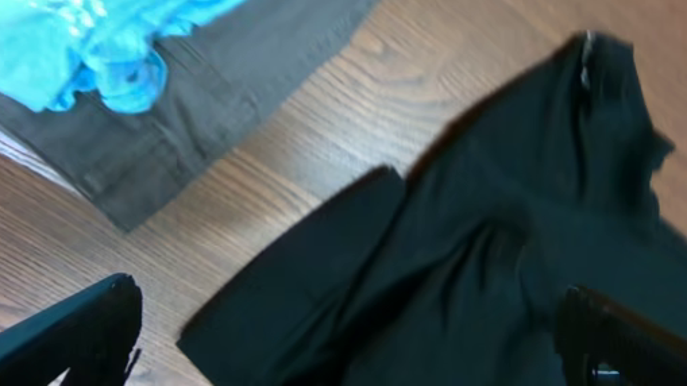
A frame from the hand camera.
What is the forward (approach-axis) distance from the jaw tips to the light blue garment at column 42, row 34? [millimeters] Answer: 137 millimeters more.
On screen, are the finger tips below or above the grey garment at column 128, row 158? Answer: In the image, the finger tips are below the grey garment at column 128, row 158.
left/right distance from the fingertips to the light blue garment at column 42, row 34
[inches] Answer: Something like 5.7 inches left.
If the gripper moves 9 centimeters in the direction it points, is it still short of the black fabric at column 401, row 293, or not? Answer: Yes.
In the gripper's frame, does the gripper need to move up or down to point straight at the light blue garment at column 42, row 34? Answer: For pointing at the light blue garment at column 42, row 34, the required vertical shift in the gripper frame is up.
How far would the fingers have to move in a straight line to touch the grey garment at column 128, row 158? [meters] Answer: It's 0.169 meters.
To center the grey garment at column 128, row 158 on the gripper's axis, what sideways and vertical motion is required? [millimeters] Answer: Aligning the claw with the grey garment at column 128, row 158 in the end effector's frame takes 112 millimeters left and 31 millimeters down.
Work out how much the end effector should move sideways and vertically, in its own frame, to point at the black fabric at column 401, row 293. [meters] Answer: The sideways and vertical offset from the gripper's axis to the black fabric at column 401, row 293 is 0.037 meters right and 0.169 meters down.
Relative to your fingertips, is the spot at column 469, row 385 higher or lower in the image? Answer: The spot at column 469, row 385 is lower in the image.
